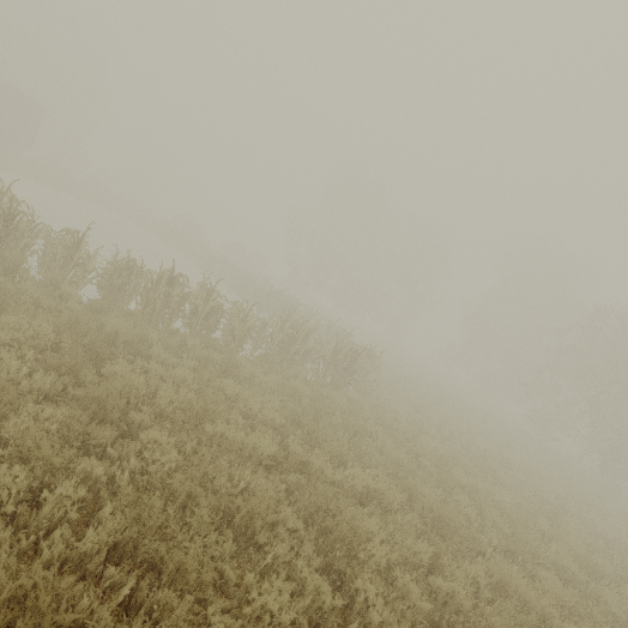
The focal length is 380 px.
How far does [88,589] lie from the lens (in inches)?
110

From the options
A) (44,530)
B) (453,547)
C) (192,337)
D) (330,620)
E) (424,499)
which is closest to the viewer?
(44,530)

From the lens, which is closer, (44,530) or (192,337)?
(44,530)

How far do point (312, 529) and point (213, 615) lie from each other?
5.95ft

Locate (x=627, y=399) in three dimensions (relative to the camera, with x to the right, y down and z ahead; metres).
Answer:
(18.00, 5.04, 22.93)

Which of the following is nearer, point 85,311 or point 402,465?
point 85,311

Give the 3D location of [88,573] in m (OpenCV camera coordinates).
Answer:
(-1.90, 2.19, 2.98)

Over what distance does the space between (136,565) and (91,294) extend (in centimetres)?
962

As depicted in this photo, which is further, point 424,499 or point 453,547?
point 424,499

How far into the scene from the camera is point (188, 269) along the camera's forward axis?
27312 mm

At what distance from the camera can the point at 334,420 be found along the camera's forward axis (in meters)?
9.49

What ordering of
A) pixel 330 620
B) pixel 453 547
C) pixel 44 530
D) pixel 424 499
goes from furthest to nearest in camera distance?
pixel 424 499
pixel 453 547
pixel 330 620
pixel 44 530

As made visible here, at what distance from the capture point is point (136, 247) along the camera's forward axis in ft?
83.3

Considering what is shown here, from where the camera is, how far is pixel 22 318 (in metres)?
6.24

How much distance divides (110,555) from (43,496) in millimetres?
824

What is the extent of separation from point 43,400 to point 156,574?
2.61 meters

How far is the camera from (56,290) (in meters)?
8.51
